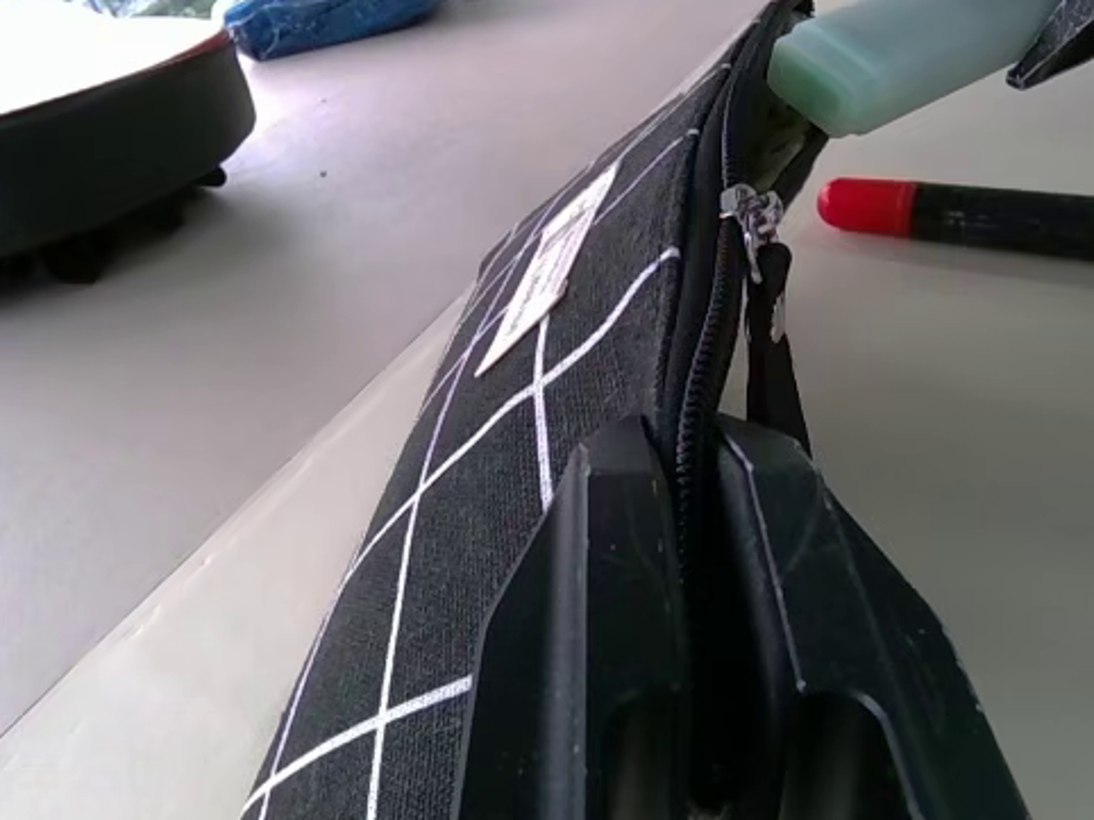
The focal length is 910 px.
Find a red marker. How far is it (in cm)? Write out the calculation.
Location: (1040, 226)
Edge pixels: (1038, 256), (1043, 195)
Size in the image = sqrt((1043 - 1038)^2 + (256 - 195)^2) = 61 px
Physical size ≈ 1.8 cm
Distance = focal length * physical size / size in the image = 910 * 1.8 / 61 = 26.9 cm
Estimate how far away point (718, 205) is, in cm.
12.5
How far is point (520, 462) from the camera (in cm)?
13.2
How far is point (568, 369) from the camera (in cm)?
13.6
